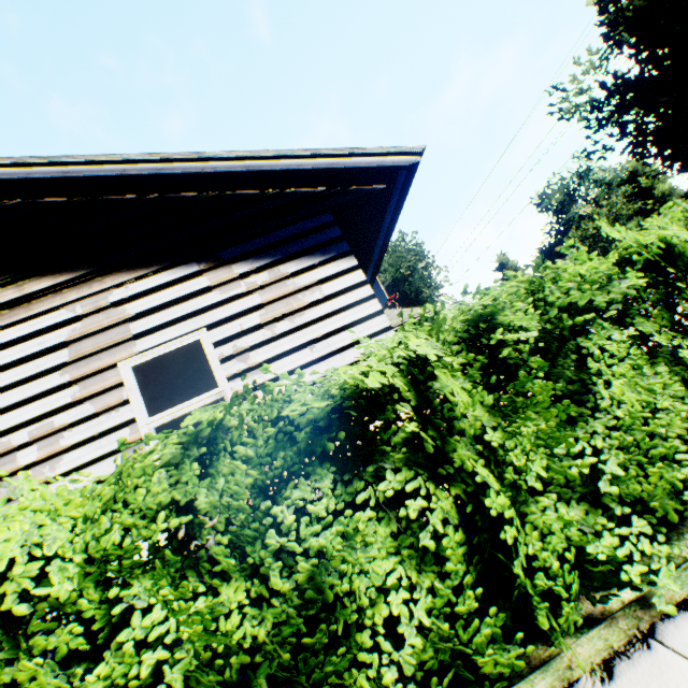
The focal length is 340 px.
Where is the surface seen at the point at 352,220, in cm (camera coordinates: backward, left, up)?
(-527, -12, 188)

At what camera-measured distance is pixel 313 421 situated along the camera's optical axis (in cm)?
238

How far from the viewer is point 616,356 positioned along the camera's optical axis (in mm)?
2582

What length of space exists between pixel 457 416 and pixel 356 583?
1.17 m

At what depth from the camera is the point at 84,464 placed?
3.66 meters

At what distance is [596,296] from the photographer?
238cm

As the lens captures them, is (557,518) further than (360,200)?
No

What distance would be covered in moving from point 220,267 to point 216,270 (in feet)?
0.22

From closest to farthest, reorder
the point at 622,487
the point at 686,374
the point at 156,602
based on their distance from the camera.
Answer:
the point at 156,602, the point at 622,487, the point at 686,374

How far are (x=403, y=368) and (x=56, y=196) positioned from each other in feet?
16.4

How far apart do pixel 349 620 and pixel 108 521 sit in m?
1.49

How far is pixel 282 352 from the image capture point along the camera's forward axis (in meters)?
4.15

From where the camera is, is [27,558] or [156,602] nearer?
[27,558]

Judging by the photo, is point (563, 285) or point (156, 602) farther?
point (563, 285)

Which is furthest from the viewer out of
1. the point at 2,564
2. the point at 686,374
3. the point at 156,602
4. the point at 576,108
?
the point at 576,108

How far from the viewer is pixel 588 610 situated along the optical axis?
7.73 feet

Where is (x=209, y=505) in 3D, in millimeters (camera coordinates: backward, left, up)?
(-2170, 851, -1021)

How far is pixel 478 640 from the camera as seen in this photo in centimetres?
188

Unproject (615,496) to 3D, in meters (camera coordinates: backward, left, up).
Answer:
(-2.44, -1.92, -1.08)

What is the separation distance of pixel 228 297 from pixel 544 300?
3.40 m

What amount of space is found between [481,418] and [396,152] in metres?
3.58

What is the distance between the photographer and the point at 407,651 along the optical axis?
1817mm

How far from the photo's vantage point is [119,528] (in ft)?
6.71
